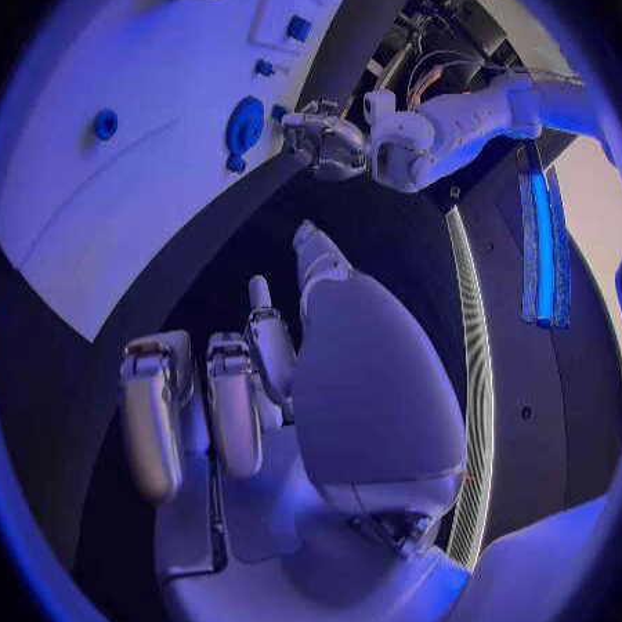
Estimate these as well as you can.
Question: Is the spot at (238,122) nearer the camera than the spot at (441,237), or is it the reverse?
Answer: the spot at (238,122)

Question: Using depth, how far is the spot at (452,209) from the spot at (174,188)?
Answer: 3284 millimetres

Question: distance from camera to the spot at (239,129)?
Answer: 165 millimetres

